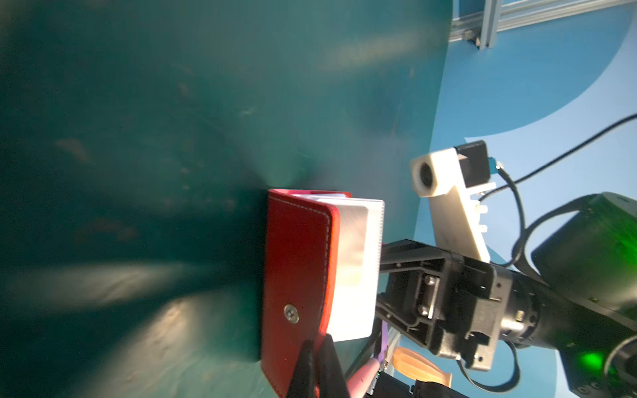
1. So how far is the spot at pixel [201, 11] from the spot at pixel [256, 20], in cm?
2.7 cm.
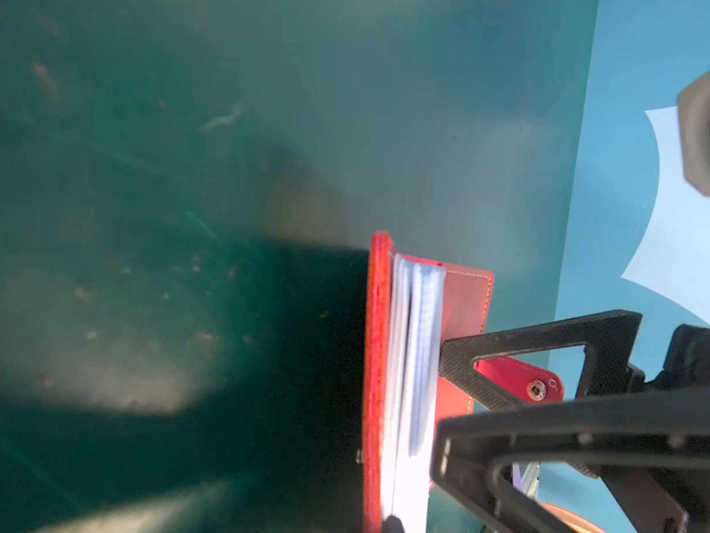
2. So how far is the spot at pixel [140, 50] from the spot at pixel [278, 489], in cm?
9.5 cm.
